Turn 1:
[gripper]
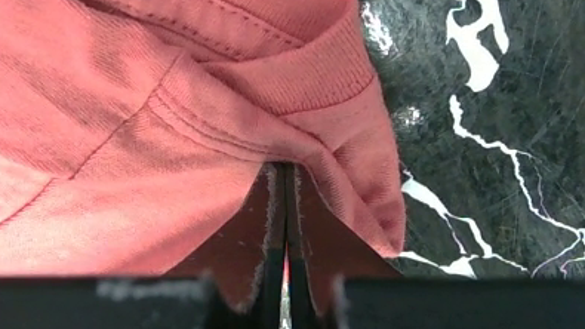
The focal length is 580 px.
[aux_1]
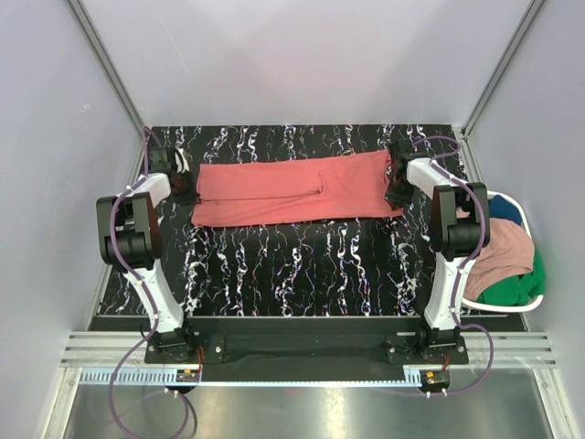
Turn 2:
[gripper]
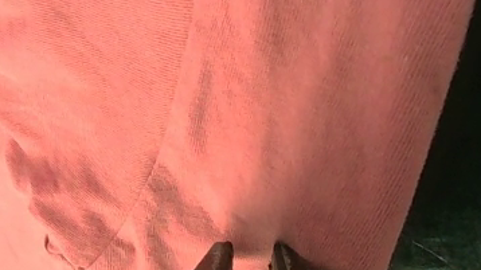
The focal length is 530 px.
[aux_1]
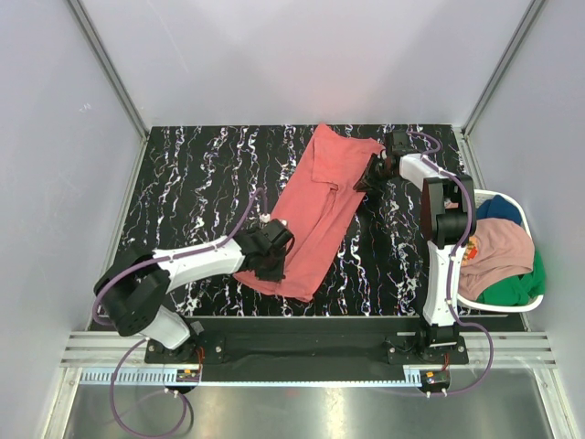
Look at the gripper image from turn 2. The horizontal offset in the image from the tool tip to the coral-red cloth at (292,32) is 9mm right.
